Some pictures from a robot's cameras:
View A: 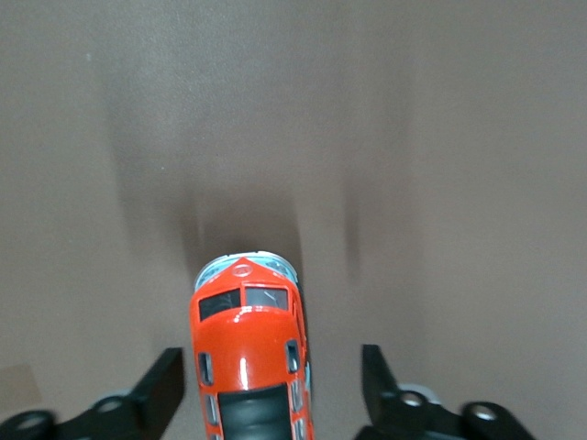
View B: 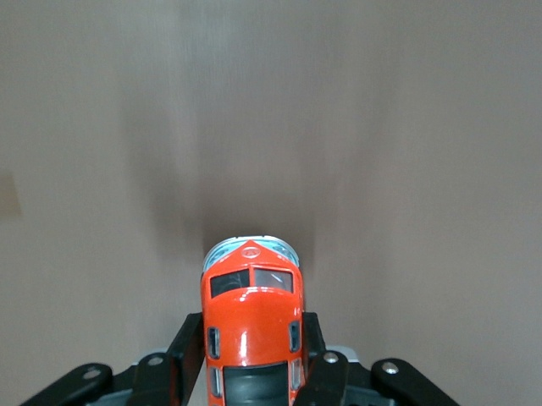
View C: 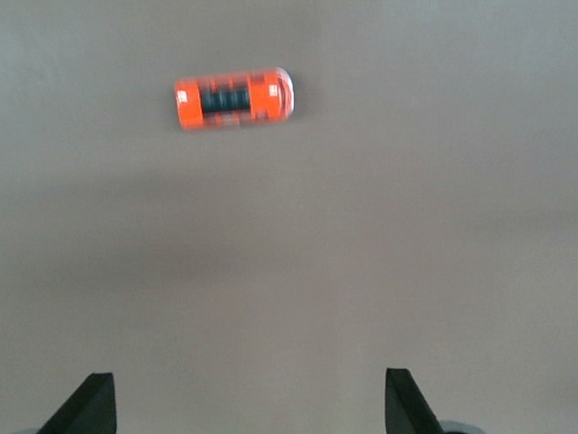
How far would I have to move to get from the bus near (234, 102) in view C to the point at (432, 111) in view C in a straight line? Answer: 22.0 centimetres
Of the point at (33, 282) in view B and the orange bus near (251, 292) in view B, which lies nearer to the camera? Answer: the orange bus near (251, 292) in view B
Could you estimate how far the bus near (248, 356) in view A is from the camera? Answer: 13.5 centimetres
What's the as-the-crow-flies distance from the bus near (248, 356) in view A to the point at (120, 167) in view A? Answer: 10.4 centimetres
